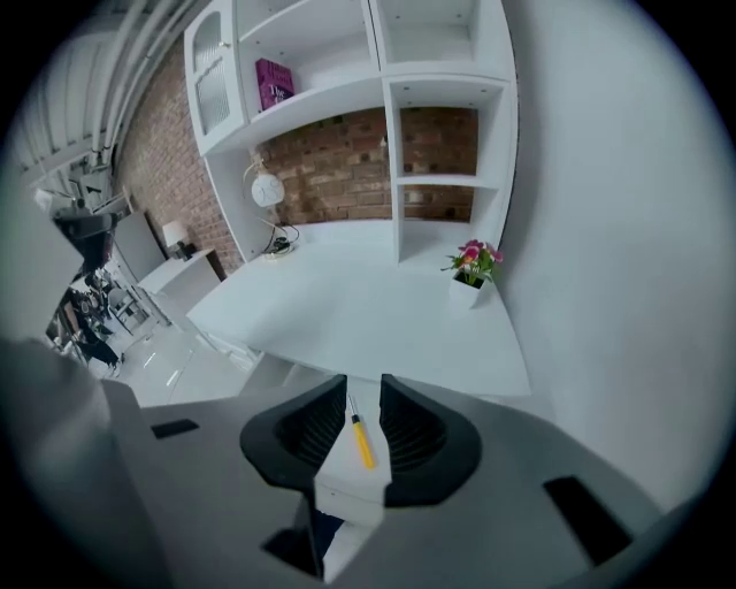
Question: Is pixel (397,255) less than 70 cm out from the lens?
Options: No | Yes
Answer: Yes

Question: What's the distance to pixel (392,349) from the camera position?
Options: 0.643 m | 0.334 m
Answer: 0.334 m

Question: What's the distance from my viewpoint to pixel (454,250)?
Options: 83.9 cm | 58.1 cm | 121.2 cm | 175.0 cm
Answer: 58.1 cm

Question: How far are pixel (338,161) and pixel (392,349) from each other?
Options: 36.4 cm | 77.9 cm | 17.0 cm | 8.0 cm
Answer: 77.9 cm

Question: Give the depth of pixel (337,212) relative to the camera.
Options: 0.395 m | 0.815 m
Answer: 0.815 m

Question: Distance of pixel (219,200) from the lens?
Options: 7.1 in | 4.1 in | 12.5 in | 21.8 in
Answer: 21.8 in

